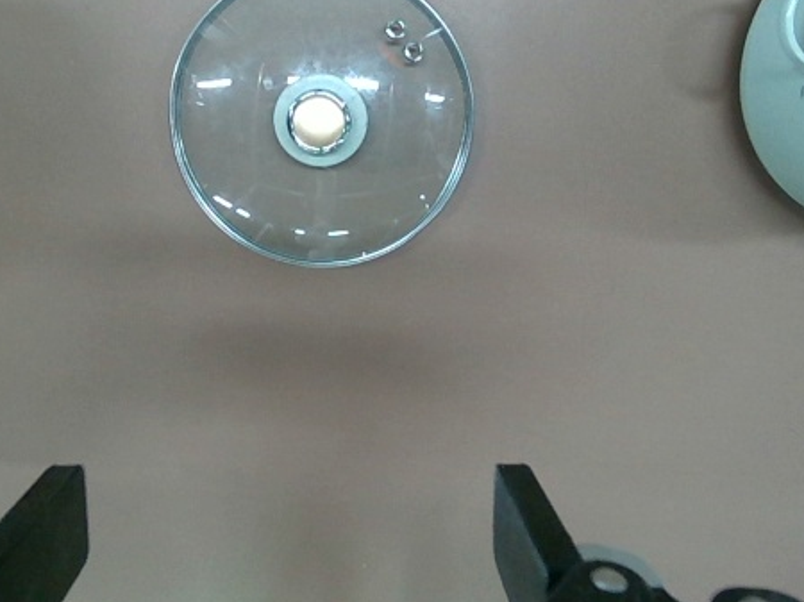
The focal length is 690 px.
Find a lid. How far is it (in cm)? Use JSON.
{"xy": [324, 99], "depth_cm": 50.7}
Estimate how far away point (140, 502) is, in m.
0.617
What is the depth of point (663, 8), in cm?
53.2
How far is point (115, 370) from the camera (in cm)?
59.5
